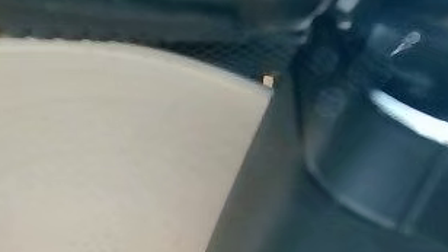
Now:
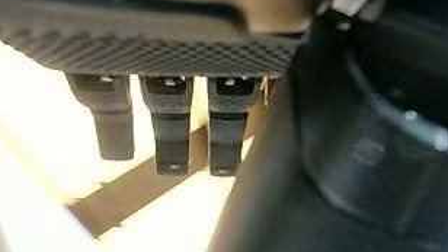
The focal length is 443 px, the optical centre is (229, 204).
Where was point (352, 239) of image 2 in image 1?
on the gripper
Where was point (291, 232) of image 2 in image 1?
on the gripper
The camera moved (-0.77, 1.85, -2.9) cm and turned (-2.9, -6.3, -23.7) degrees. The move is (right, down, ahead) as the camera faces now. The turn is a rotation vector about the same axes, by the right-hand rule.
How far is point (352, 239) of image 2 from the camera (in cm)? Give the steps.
In image 1: it moves with the camera, so can't triangulate
Depth ≈ 5.4 cm
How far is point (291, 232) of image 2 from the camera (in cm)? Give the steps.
In image 1: it moves with the camera, so can't triangulate
Depth ≈ 5.6 cm
